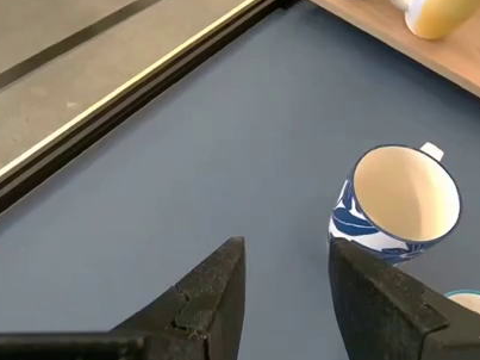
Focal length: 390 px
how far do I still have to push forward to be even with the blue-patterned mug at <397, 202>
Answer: 197 mm
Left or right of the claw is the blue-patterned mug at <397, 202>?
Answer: right
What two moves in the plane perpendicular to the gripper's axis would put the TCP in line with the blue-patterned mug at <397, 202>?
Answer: right: 107 mm and down: 65 mm
